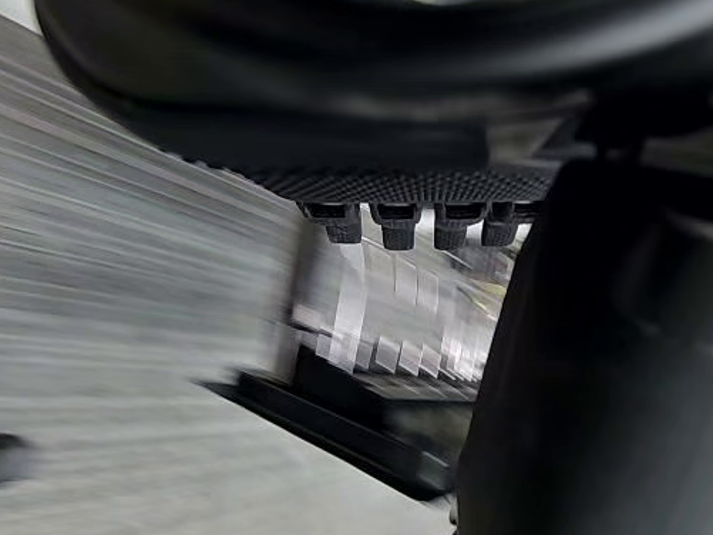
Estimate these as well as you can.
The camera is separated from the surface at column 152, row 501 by 78 centimeters.
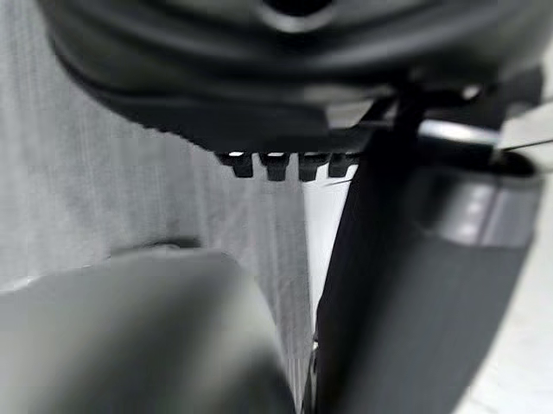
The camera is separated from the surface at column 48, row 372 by 11 centimeters.
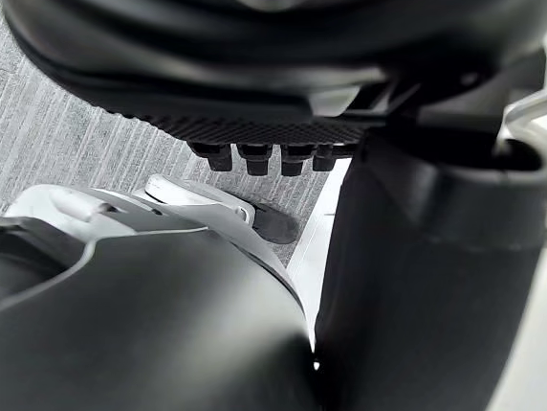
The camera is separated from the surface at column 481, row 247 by 5 centimeters.
